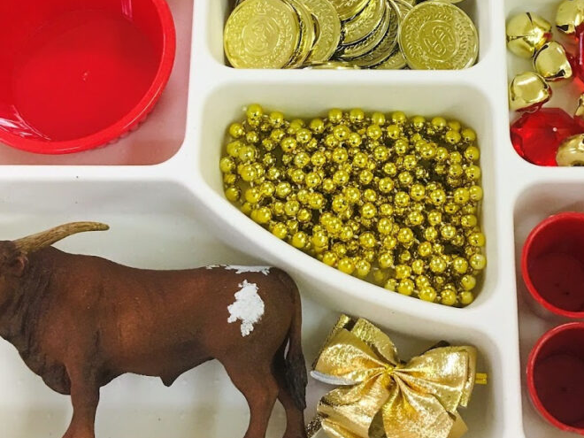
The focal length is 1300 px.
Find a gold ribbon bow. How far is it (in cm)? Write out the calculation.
Location: (393, 395)
Opposite edges: (313, 369), (464, 422)
Size in pixels = sqrt((464 - 313)**2 + (422 - 369)**2) = 160 px
True size ~ 5.6 cm
Depth = focal length * true size / size in pixels = 1300 * 5.6 / 160 = 45.5 cm
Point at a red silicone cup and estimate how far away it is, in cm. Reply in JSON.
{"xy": [61, 50], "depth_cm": 51.6}
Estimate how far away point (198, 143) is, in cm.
47.6
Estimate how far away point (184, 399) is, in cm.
48.0
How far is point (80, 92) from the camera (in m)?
0.509
